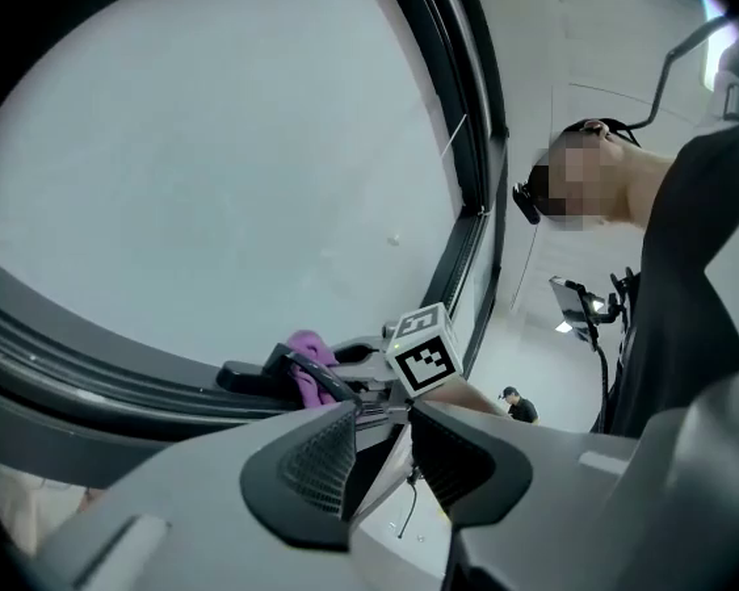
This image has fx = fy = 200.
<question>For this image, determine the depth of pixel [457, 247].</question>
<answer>~63.7 centimetres.</answer>
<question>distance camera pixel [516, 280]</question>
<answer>~228.8 centimetres.</answer>
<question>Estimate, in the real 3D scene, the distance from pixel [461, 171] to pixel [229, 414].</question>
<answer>~77.2 centimetres.</answer>
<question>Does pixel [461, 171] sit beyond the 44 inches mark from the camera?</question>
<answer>No.</answer>
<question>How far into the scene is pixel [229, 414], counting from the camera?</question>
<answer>~15.0 centimetres.</answer>
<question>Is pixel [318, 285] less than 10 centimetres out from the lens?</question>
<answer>No.</answer>
